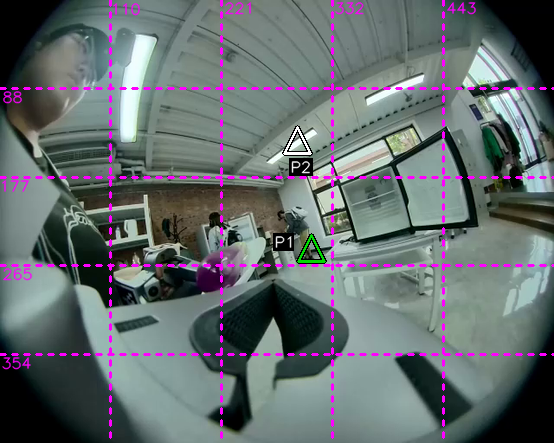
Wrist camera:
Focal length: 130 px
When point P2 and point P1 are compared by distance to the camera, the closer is point P2.
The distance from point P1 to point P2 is 3.22m.
